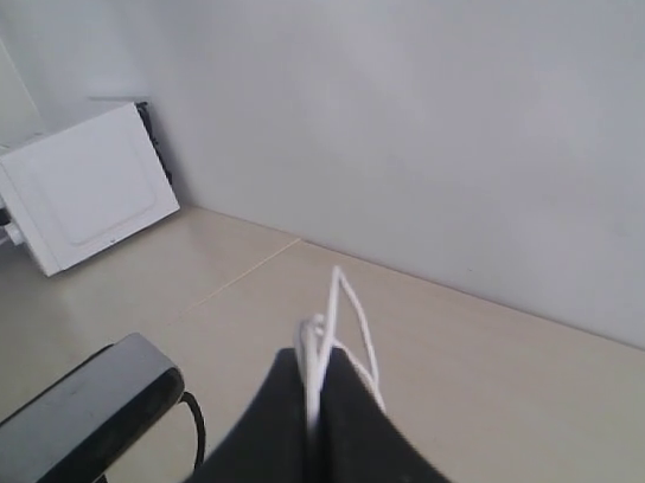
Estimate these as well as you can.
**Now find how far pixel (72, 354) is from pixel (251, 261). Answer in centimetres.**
I'd say 31.8 cm.

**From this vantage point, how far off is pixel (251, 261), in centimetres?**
That's 101.3 cm.

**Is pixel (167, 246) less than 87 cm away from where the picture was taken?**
No.

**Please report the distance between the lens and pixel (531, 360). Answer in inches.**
I'd say 24.4 in.

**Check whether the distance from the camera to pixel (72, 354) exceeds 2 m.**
No.

